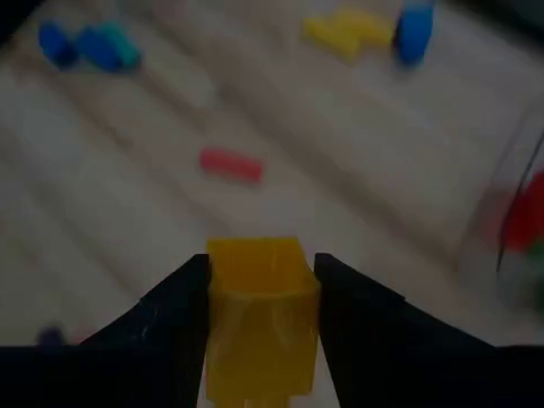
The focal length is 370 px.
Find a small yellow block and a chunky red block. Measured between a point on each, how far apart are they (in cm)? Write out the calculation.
Small yellow block: pixel (321, 32), depth ≈ 44.7 cm
Chunky red block: pixel (222, 162), depth ≈ 43.7 cm
Gap in the image plane ≈ 20.0 cm
Depth gap = 44.7 - 43.7 = 1.0 cm
Total distance = sqrt(gap in the image plane^2 + depth gap^2) = sqrt(20.0^2 + 1.0^2) = 20.0 cm
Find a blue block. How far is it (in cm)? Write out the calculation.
Pixel: (57, 45)
Opposite edges: (44, 54), (67, 37)
Apparent size = sqrt((67 - 44)^2 + (54 - 37)^2) = 29 px
Actual size ≈ 3.8 cm
Distance = focal length * actual size / apparent size = 370 * 3.8 / 29 = 48.5 cm
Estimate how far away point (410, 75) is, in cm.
43.3
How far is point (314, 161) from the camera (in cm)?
43.3
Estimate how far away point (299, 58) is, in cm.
45.9
